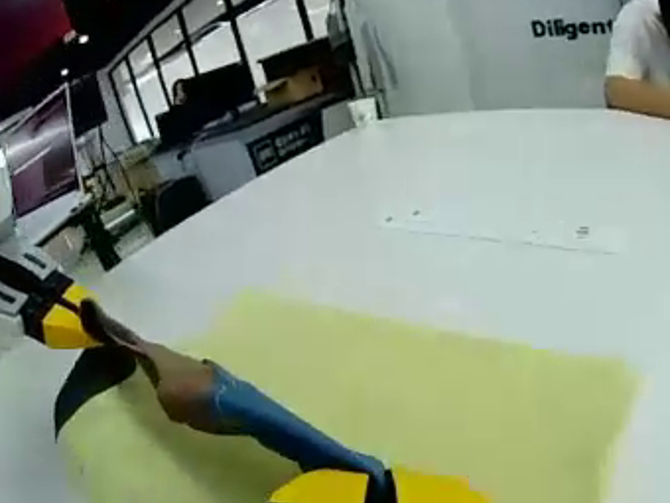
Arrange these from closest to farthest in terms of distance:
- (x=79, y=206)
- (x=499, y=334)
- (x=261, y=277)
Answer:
(x=499, y=334), (x=261, y=277), (x=79, y=206)

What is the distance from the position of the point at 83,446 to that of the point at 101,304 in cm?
31.6

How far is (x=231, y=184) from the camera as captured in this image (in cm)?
246.9

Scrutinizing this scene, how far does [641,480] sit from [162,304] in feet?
1.662

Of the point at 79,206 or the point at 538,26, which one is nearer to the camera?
the point at 79,206

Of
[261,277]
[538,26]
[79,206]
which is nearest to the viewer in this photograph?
[261,277]

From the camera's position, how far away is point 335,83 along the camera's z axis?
256.3 cm

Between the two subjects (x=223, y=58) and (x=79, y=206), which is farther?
(x=223, y=58)

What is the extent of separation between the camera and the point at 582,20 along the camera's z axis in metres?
1.786

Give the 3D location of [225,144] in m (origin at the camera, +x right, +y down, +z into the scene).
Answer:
(-0.643, -0.624, 2.327)

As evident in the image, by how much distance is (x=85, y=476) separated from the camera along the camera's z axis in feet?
0.833

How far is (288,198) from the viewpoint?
2.338ft

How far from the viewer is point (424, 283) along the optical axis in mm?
363

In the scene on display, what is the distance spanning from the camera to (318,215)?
0.596 metres

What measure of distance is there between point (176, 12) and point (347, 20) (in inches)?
124.19

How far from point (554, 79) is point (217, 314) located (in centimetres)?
242.4

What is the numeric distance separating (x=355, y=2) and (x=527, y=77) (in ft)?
3.835

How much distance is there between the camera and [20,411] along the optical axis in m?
0.365

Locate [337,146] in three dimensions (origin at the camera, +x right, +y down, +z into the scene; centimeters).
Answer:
(0.5, -25.3, 98.7)

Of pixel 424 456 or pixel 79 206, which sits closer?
pixel 424 456

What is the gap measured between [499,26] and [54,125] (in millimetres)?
2337

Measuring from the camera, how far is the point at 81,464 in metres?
0.267

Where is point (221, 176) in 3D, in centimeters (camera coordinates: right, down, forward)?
(-70.2, -46.5, 248.2)
